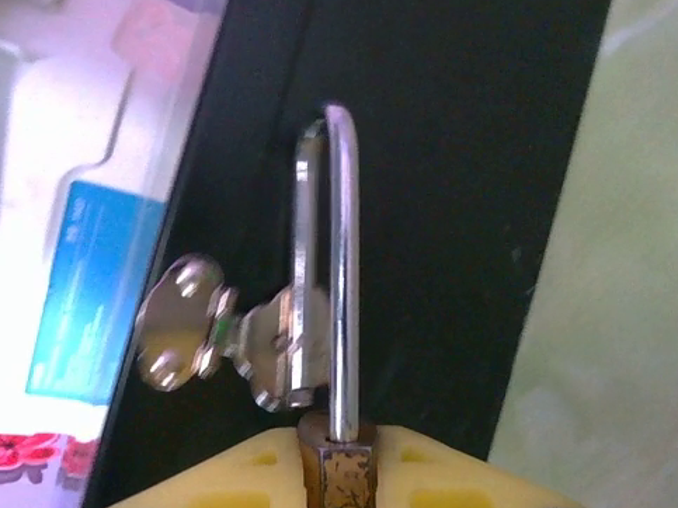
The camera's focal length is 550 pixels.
How much further away from here is the surface at (661, 61) than the surface at (490, 494)? Use cm.
=> 4 cm
how much behind the point located at (343, 258) is the surface at (567, 230)
Use cm.
=> 4 cm
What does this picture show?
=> A shiny metal fitting with a long bent rod lies against a black surface, with yellow gripper fingers at the bottom and a blue rectangle on something pale at the left.
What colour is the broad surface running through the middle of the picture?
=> Black
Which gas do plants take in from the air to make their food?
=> Plants take in carbon dioxide.
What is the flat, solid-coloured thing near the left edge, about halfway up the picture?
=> It is a bright blue rectangle, like a label or card.
